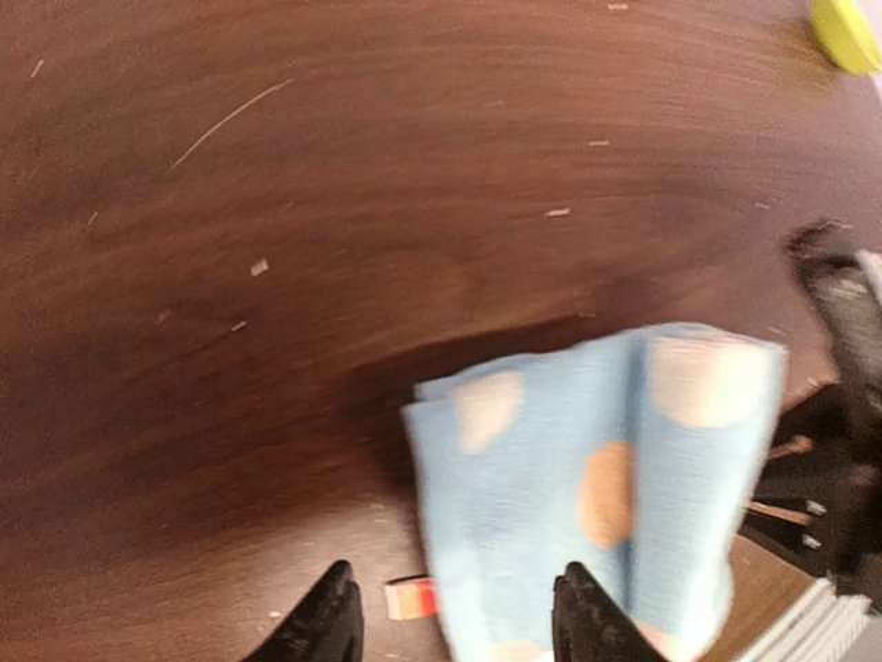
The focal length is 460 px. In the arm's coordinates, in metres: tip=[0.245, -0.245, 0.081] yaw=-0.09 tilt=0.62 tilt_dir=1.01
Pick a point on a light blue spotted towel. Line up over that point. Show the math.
Light blue spotted towel: at (608, 454)
Going straight down, the gripper lands at: (396, 512)
Offset right in the image ≈ 0.077 m
Offset up in the image ≈ 0.021 m
Image right, in the arm's axes = (cos(yaw), sin(yaw)) = (cos(-0.09), sin(-0.09)) = (0.996, -0.090)
Image up, in the arm's axes = (-sin(yaw), cos(yaw)) = (0.090, 0.996)
Move = offset right * image right + offset up * image up = 0.077 * (0.996, -0.090) + 0.021 * (0.090, 0.996) = (0.079, 0.014) m
New position = tip + move = (0.245, -0.245) + (0.079, 0.014) = (0.324, -0.231) m
Distance to move = sqrt(0.079^2 + 0.014^2) = 0.080 m
Lined up before the move (within 0.02 m)? 0.080 >= 0.02, so no
